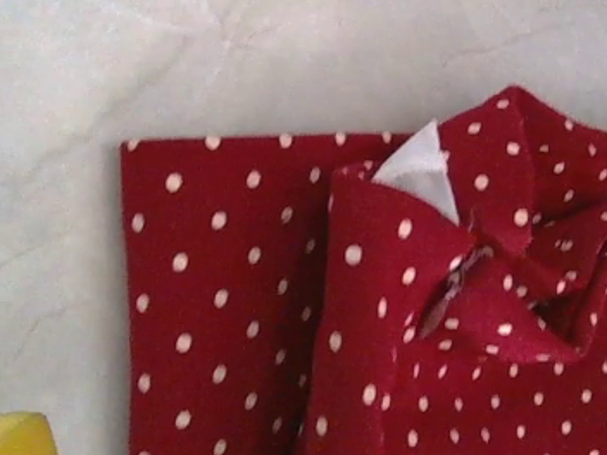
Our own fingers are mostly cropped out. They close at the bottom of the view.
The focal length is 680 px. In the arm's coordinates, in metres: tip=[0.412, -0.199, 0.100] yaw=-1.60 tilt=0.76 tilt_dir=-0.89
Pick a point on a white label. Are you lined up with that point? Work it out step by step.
White label: at (416, 155)
Going straight down, the gripper lands at: (170, 361)
Gap right in the picture: about 0.051 m
Gap up in the picture: about 0.045 m
Picture right, in the arm's axes = (cos(yaw), sin(yaw)) = (cos(-1.60), sin(-1.60)) = (-0.029, -1.000)
Picture up, in the arm's axes = (-sin(yaw), cos(yaw)) = (1.000, -0.029)
Move = gap right * picture right + gap up * picture up = 0.051 * (-0.029, -1.000) + 0.045 * (1.000, -0.029) = (0.044, -0.052) m
Goal = tip + move = (0.412, -0.199) + (0.044, -0.052) = (0.456, -0.251) m
Distance to move = sqrt(0.044^2 + (-0.052)^2) = 0.068 m
Lined up (within 0.02 m)? 0.068 >= 0.02, so no
